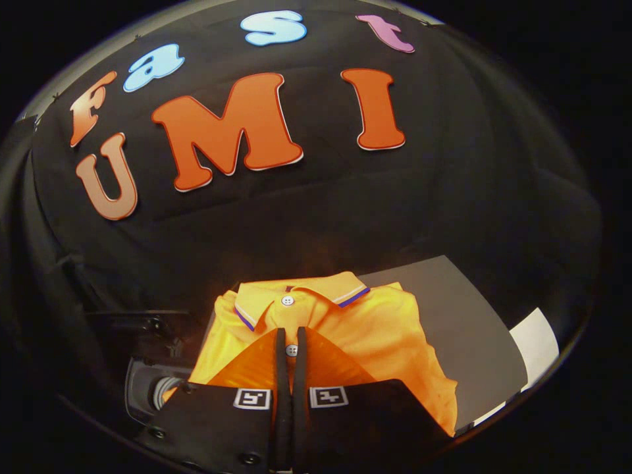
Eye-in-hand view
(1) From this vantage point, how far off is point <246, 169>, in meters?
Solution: Estimated at 0.521 m.
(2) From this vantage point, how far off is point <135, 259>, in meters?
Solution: Estimated at 0.603 m.
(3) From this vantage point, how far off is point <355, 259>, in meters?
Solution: Estimated at 0.723 m.
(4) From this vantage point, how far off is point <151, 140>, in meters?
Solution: Estimated at 0.409 m.
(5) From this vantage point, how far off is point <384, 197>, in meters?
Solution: Estimated at 0.614 m.
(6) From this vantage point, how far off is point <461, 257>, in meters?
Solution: Estimated at 0.804 m.
